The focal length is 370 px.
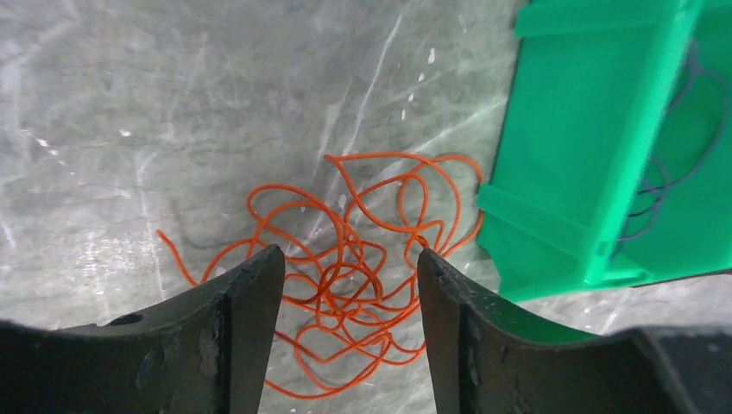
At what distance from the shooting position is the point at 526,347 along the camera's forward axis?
0.051m

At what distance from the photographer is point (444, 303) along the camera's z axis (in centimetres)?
9.9

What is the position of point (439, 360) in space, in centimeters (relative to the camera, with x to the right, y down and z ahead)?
(2.1, 4.3, 10.6)

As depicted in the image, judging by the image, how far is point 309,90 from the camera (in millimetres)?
163

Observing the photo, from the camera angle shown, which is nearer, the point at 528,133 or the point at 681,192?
the point at 528,133

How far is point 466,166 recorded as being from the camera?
0.207 m

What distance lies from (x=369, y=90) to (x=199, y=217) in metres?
0.096

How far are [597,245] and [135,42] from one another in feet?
0.627

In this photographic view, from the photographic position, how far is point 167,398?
0.207ft

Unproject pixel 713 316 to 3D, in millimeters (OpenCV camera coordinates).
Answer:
(361, 111, 383)

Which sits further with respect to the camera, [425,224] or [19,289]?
[425,224]

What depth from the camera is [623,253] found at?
0.785ft

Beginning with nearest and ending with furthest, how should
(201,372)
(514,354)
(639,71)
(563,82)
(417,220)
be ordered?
(514,354)
(201,372)
(639,71)
(563,82)
(417,220)

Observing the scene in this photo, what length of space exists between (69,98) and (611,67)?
0.670 ft

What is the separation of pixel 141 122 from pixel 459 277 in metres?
0.132

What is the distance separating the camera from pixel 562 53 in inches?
6.59

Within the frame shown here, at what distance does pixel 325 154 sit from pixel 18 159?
0.115 meters

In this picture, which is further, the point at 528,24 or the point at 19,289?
the point at 528,24

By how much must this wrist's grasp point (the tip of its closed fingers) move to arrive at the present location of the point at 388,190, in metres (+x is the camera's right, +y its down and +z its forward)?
(0.018, -0.027, 0.045)

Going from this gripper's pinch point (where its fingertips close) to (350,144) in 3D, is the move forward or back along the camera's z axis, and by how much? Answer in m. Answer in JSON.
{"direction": "forward", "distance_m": 0.029}

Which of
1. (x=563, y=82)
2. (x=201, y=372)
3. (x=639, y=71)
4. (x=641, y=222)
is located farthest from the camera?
(x=641, y=222)

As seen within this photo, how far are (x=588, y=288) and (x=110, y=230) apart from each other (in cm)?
19.9

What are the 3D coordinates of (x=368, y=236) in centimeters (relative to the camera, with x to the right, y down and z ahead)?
(0.2, 1.5, 19.9)

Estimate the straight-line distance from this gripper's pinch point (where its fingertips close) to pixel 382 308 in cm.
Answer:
7.8

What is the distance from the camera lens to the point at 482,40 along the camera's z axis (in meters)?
0.186

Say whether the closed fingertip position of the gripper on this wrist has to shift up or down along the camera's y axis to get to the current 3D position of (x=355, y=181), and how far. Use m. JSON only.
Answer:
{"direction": "up", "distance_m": 0.031}

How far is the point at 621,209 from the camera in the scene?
14.1 cm
